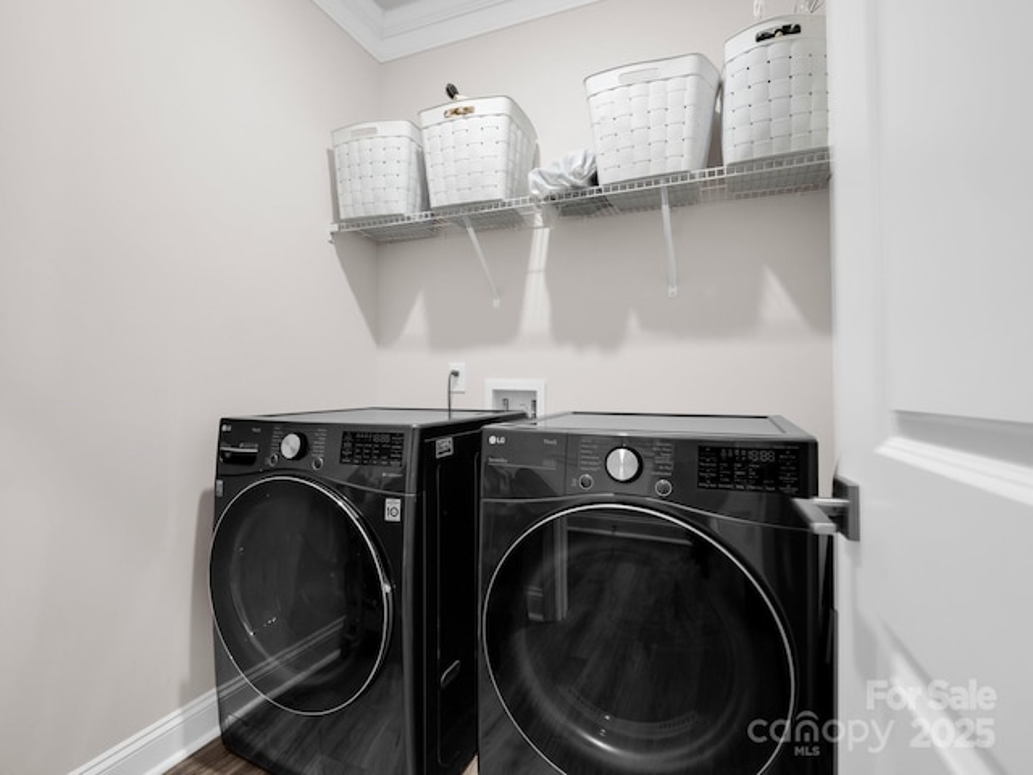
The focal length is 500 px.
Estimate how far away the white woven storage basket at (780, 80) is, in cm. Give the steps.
Edge pixels: (774, 17), (774, 156)
Physical size ≈ 36.1 cm
Size in the image = 156 - 17 = 139 px
Depth = focal length × physical size / size in the image = 500 × 36.1 / 139 = 129.9 cm
